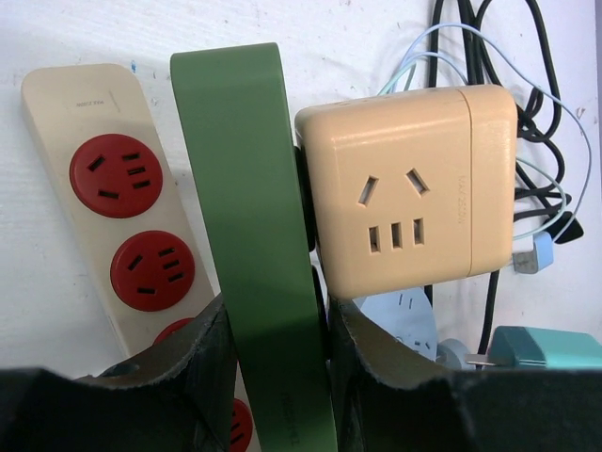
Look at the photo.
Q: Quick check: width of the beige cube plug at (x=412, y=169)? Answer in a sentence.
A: In reality, the beige cube plug at (x=412, y=169) is 5.4 centimetres wide.
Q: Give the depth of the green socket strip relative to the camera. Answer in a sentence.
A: The distance from the camera to the green socket strip comes out to 8.9 centimetres.
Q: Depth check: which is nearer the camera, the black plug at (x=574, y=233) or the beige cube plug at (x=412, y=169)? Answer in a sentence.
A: Between the beige cube plug at (x=412, y=169) and the black plug at (x=574, y=233), the nearer to the camera turns out to be the beige cube plug.
